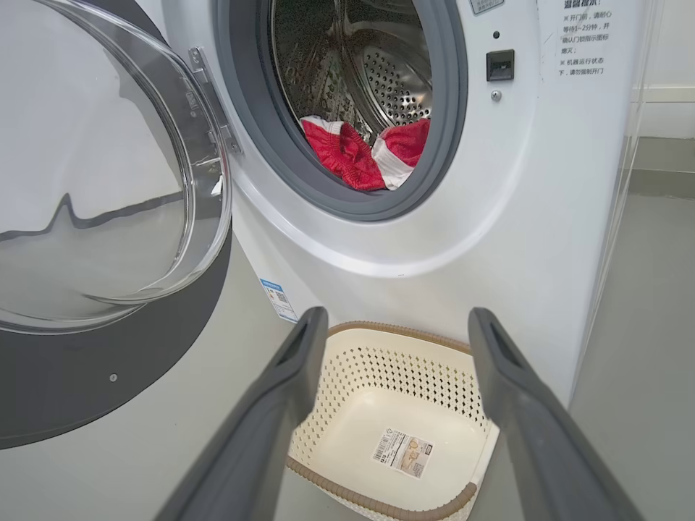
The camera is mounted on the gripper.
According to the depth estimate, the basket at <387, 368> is 22.2 inches from the camera.
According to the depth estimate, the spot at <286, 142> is 20.6 inches from the camera.
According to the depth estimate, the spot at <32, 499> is 23.9 inches from the camera.
